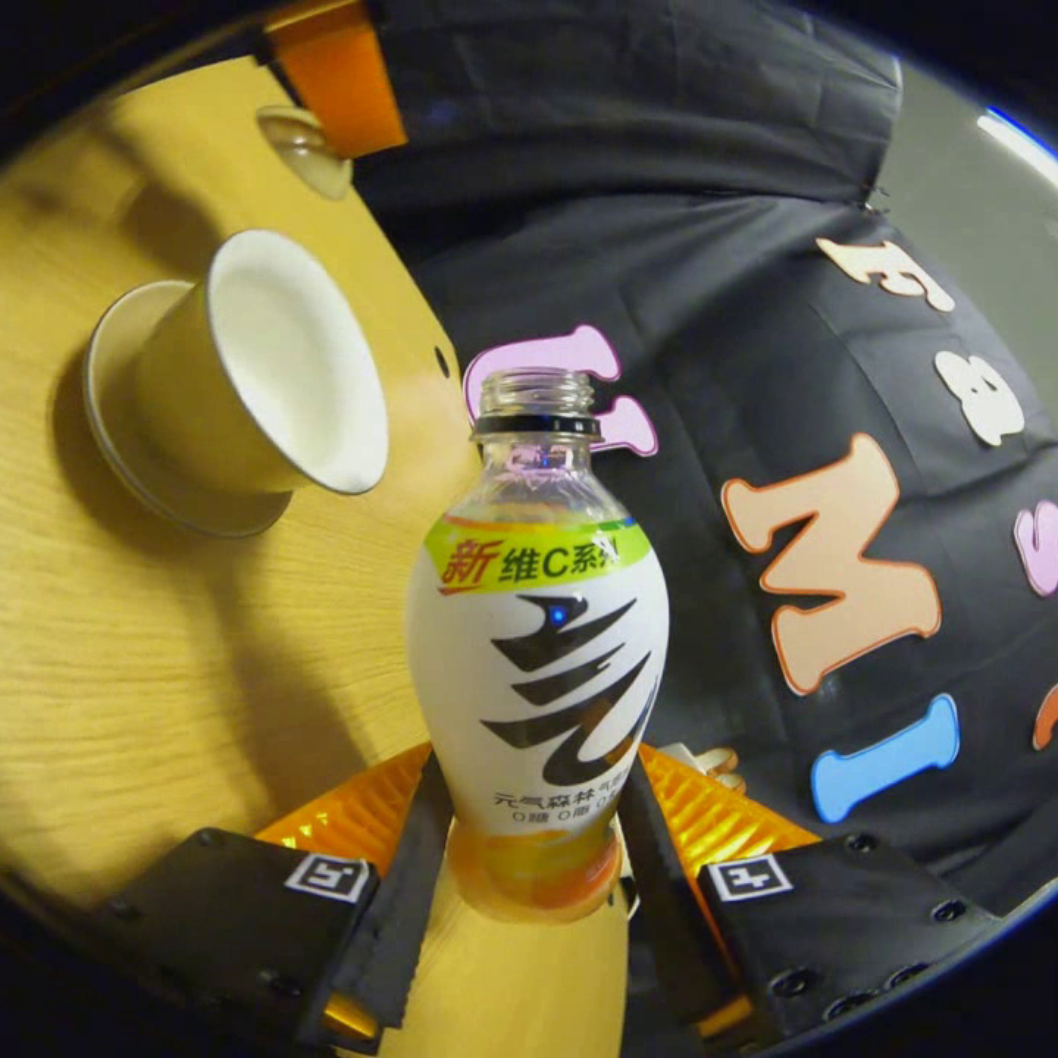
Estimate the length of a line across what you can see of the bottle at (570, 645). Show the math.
Physical span ≈ 5.0 cm
Edges: (407, 637), (665, 651)
Span in the image = sqrt((665 - 407)^2 + (651 - 637)^2) = 258 px
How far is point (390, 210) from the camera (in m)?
0.59
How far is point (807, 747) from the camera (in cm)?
44.6
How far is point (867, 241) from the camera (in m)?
0.62
